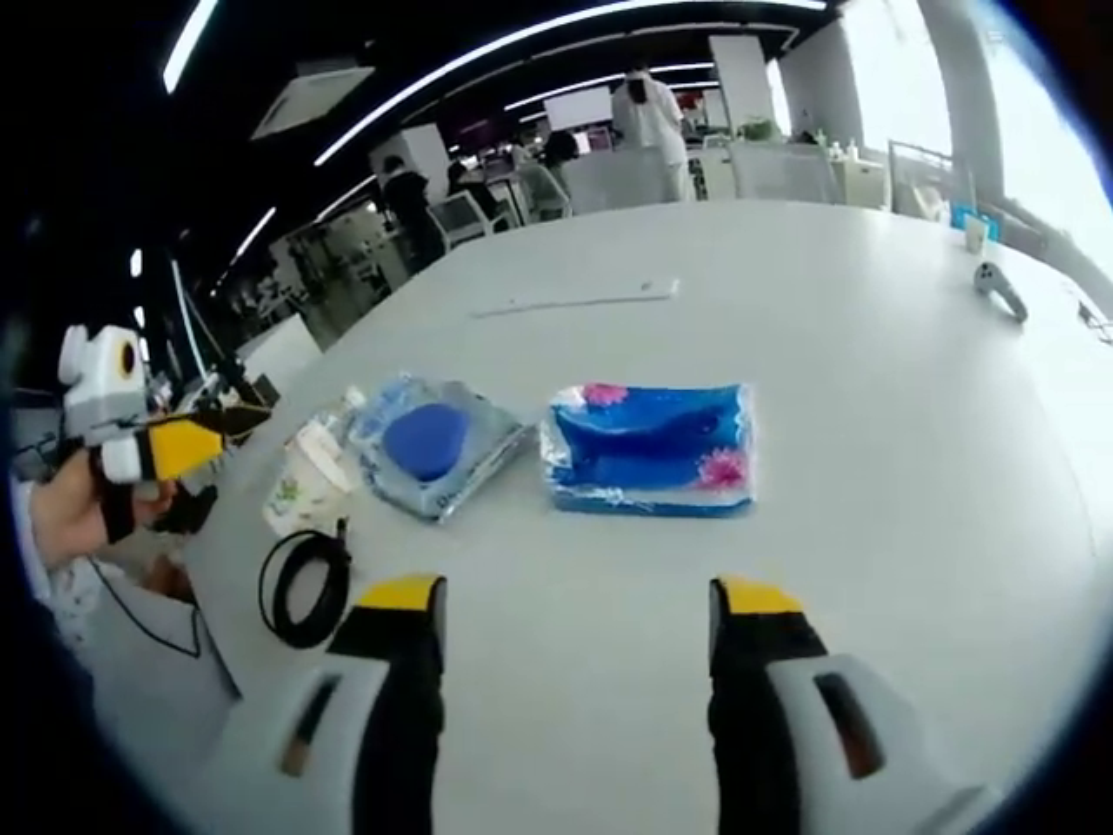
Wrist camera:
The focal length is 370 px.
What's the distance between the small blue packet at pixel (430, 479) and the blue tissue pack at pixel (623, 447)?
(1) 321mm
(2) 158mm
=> 2
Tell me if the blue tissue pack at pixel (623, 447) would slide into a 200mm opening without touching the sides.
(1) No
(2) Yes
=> 2
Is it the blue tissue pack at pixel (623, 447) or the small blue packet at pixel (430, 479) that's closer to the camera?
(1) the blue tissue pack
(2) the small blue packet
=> 1
